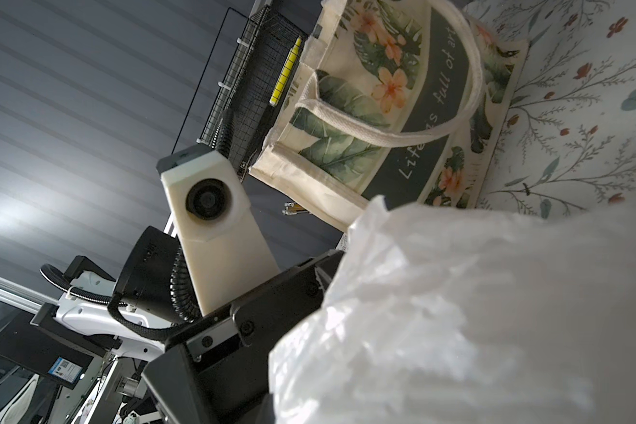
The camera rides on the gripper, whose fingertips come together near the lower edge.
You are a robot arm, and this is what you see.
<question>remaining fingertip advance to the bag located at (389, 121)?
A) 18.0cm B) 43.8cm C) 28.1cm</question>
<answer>C</answer>
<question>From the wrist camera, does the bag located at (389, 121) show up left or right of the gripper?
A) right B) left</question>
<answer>A</answer>
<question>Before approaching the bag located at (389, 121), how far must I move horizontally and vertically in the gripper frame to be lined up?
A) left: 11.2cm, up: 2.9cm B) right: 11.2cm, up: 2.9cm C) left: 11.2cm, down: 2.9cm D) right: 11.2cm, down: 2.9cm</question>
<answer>B</answer>
